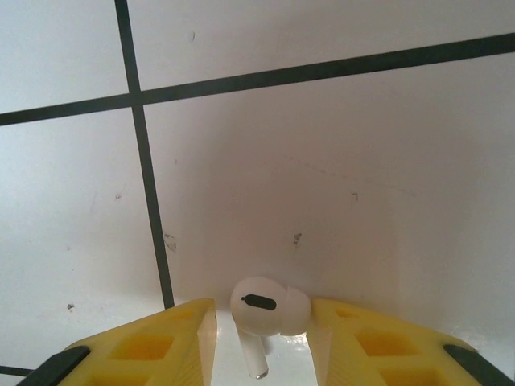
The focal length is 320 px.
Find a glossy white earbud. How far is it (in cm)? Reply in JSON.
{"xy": [268, 306], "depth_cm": 8.9}
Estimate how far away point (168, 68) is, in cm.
8.9
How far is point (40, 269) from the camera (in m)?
0.117
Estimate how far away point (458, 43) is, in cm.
7.0
